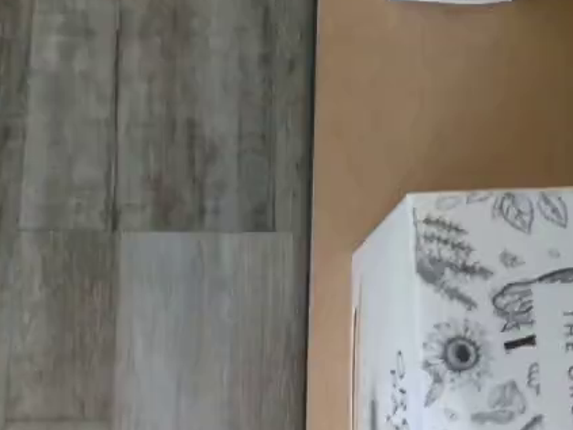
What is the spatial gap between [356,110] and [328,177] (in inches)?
1.32

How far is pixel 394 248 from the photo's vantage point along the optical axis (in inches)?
8.08

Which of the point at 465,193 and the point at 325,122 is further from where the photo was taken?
the point at 325,122

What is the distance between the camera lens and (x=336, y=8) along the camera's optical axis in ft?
1.236

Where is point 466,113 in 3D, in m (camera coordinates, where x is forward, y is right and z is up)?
(0.369, 0.082, 0.046)

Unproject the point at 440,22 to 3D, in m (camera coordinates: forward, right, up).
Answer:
(0.375, 0.071, 0.089)

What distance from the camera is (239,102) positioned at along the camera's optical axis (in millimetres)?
446

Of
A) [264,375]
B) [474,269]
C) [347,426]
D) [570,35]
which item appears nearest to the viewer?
[474,269]

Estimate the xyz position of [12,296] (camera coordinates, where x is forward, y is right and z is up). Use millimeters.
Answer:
(429, -143, -42)

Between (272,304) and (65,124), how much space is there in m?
0.148

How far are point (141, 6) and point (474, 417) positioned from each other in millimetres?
343

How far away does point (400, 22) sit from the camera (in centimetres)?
37.5

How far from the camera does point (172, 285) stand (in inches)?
17.02

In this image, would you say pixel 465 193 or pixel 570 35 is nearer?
pixel 465 193

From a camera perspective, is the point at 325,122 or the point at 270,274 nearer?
the point at 325,122

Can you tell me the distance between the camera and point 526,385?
0.172 meters

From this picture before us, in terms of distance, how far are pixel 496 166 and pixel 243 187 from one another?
0.456ft

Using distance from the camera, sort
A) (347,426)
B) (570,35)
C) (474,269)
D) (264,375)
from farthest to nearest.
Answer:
(264,375), (570,35), (347,426), (474,269)

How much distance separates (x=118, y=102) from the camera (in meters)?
0.445

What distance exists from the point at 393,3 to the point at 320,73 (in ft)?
0.155

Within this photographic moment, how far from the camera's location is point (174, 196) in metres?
0.439

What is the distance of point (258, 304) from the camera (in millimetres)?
432
